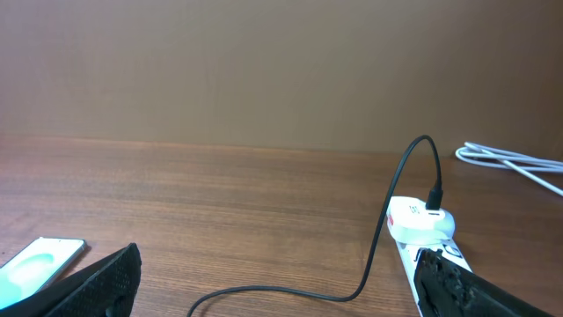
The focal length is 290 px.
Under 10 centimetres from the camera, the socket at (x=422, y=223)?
nope
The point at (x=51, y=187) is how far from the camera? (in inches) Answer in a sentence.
Looking through the camera, the point at (x=51, y=187) is about 19.2 inches away.
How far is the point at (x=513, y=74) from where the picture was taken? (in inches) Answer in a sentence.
The z-distance from the camera to the point at (x=513, y=74) is 21.0 inches.
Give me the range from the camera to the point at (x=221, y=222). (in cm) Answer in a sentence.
From where the picture was taken, the point at (x=221, y=222) is about 40.4 centimetres away.
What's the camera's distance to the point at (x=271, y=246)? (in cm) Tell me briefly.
The point at (x=271, y=246) sits 36.1 centimetres from the camera.
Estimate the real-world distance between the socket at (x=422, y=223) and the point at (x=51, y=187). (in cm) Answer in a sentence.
The vector from the socket at (x=422, y=223) to the point at (x=51, y=187) has a length of 58.0 centimetres.
